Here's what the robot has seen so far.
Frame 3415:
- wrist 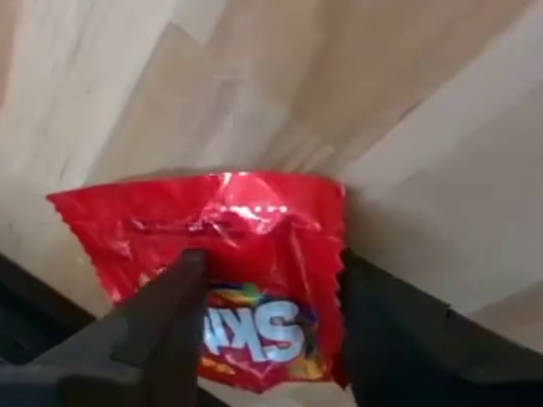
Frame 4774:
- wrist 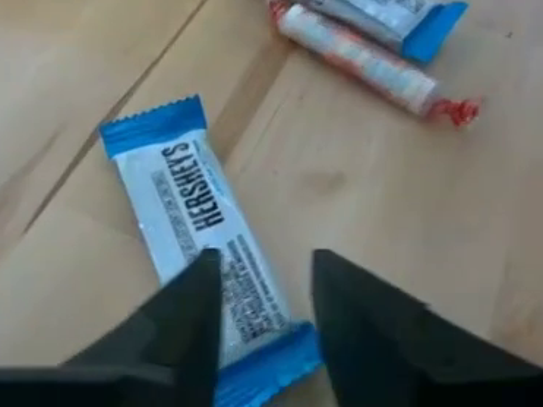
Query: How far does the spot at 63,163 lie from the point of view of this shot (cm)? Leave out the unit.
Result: 15.0
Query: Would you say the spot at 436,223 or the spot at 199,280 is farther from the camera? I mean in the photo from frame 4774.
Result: spot at 436,223
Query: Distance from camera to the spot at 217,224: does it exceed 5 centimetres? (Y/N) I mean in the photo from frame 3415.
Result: Y
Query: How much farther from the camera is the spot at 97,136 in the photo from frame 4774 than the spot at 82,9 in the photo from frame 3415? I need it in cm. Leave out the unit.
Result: 6.8
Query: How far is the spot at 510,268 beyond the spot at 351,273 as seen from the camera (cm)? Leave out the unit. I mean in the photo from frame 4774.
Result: 4.7
